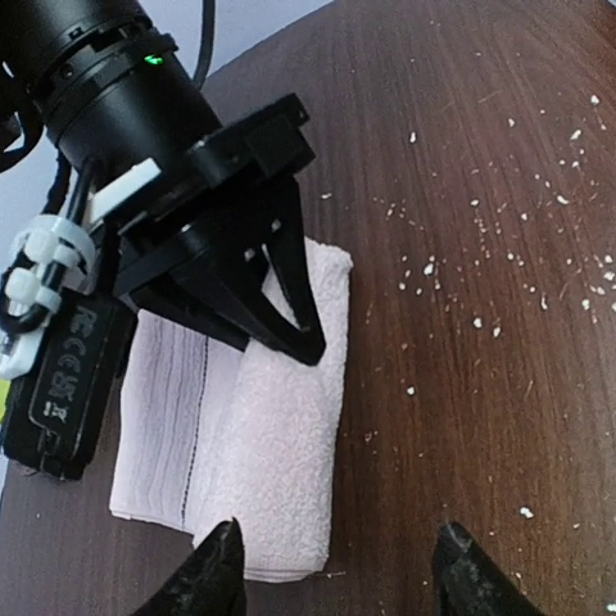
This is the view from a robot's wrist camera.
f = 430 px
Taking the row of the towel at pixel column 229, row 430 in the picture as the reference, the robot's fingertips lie below it.
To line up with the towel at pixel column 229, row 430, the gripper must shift left.
